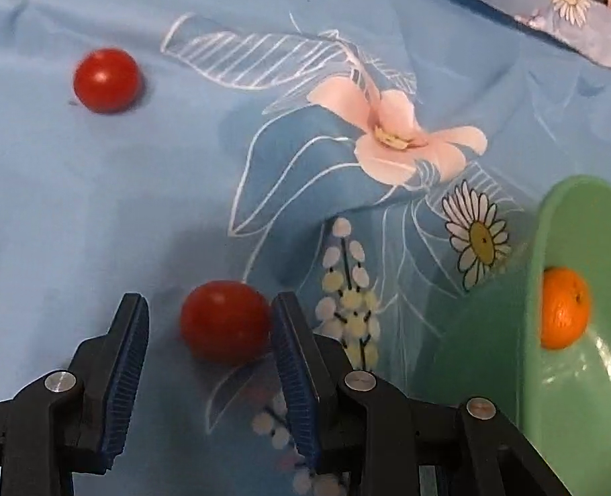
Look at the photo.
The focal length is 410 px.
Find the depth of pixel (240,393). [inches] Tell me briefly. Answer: That's 5.3 inches.
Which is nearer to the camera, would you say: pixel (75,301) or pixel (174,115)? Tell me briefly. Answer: Pixel (75,301) is the nearer one.
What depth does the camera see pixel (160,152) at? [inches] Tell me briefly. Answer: Approximately 6.8 inches.
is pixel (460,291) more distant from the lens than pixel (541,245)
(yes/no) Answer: Yes
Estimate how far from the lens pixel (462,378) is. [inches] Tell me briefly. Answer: It's roughly 5.0 inches from the lens.
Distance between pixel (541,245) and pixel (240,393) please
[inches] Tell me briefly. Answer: Roughly 4.2 inches in a straight line.
